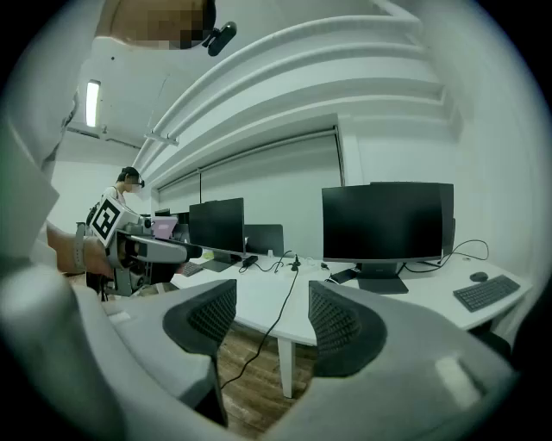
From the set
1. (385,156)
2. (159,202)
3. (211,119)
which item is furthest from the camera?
(159,202)

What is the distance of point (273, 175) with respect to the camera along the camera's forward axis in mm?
1222

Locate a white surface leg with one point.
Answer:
(285, 366)

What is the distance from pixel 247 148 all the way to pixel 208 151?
1.591 ft

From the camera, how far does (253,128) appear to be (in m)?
1.05

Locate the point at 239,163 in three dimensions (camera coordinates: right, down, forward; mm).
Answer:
(-387, -626, 1385)

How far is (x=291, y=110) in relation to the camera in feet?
2.94

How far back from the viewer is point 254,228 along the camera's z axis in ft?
3.36

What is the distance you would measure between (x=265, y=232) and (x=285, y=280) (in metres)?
0.44

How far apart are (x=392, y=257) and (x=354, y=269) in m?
0.25

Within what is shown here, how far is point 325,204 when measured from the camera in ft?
1.79

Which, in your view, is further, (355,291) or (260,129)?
(260,129)

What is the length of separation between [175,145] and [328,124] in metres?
1.74

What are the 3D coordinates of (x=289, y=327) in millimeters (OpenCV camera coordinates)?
(48, 336, 328)

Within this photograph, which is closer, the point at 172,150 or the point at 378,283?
the point at 378,283

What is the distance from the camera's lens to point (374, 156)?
694 millimetres

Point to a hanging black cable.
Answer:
(260, 344)

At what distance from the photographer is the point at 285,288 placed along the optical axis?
54.8 centimetres

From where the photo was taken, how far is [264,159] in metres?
1.25
